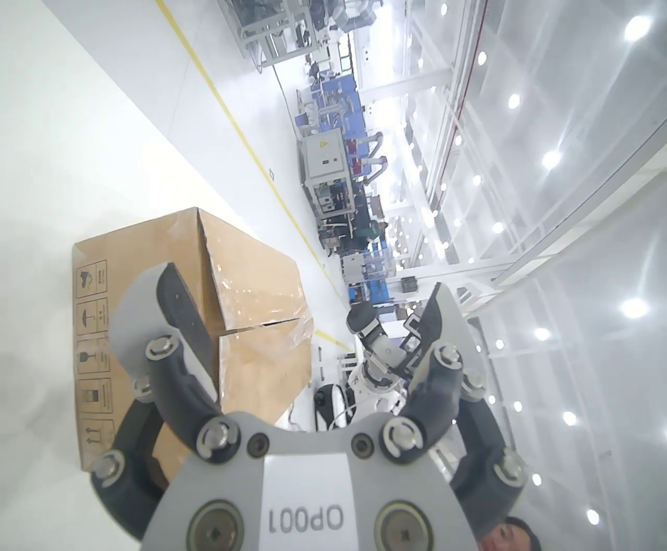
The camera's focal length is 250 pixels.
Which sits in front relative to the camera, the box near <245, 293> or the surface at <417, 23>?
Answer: box near <245, 293>
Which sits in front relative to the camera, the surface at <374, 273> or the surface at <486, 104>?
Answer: surface at <486, 104>
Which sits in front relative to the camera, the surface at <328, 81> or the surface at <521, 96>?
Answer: surface at <521, 96>
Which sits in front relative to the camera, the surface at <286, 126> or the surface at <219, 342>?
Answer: surface at <219, 342>
